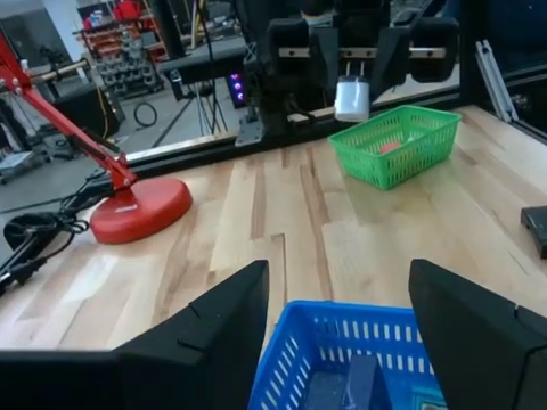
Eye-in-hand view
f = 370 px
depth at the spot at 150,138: 3856mm
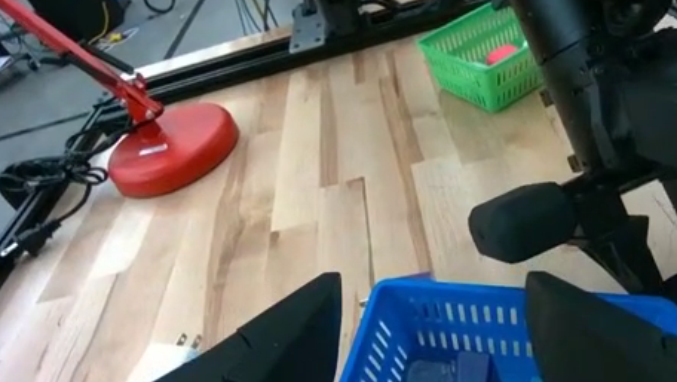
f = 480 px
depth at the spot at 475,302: 250mm
